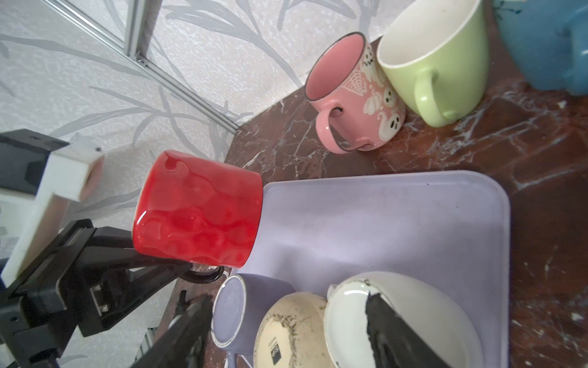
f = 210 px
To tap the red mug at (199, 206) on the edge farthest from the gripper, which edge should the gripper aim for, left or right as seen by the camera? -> Left
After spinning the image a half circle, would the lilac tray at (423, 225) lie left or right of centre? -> Left
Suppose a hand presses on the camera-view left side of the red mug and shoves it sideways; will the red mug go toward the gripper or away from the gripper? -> Toward the gripper
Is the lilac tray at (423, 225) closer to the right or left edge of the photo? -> Right
